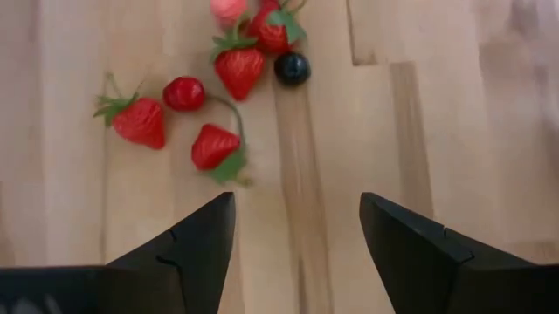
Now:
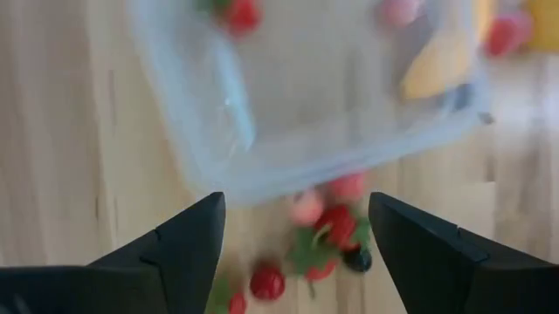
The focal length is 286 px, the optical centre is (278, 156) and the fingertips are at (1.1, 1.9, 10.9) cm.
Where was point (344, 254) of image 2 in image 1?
[275, 60]
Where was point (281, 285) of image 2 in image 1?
[201, 93]
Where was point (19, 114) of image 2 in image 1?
out of view
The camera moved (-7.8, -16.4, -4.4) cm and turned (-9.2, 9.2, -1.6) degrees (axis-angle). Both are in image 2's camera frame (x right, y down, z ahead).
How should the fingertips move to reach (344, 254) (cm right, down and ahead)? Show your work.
Same point in image 1: (275, 60)
Lens distortion: small
Without the rotation = (275, 60) rotated by (9.2, -9.2, 1.6) degrees = (230, 3)
Disparity in y = 3 - 254 = -251 px
Pixels from centre = 3 - 156 = -153 px
Depth = (focal length * move down - pixels from centre * move ahead) / disparity = (286 * (-16.4) - (-153) * (-4.4)) / (-251) = (-4690.4 - 673.2) / (-251) = -5363.6 / (-251) = 21.4 cm
Right of the camera = (x - centre x) * depth / focal length = (344 - 278) * 21.4 / 286 = 4.9 cm
Down from the camera = (y - centre y) * depth / focal length = (254 - 156) * 21.4 / 286 = 7.3 cm
From the fingertips = (right, down, depth) - fingertips = (4.9, 7.3, 21.4) - (1.1, 1.9, 10.9) = (3.8, 5.4, 10.5) cm
Is that point where the fingertips would close? no
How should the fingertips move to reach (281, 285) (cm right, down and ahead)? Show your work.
Same point in image 1: (201, 93)
Lens distortion: small
Without the rotation = (201, 93) rotated by (9.2, -9.2, 1.6) degrees = (146, 34)
Disparity in y = 34 - 285 = -251 px
Pixels from centre = 34 - 156 = -122 px
Depth = (focal length * move down - pixels from centre * move ahead) / disparity = (286 * (-16.4) - (-122) * (-4.4)) / (-251) = (-4690.4 - 536.8) / (-251) = -5227.2 / (-251) = 20.8 cm
Right of the camera = (x - centre x) * depth / focal length = (281 - 278) * 20.8 / 286 = 0.2 cm
Down from the camera = (y - centre y) * depth / focal length = (285 - 156) * 20.8 / 286 = 9.4 cm
From the fingertips = (right, down, depth) - fingertips = (0.2, 9.4, 20.8) - (1.1, 1.9, 10.9) = (-0.9, 7.5, 9.9) cm
Is that point where the fingertips would close? no
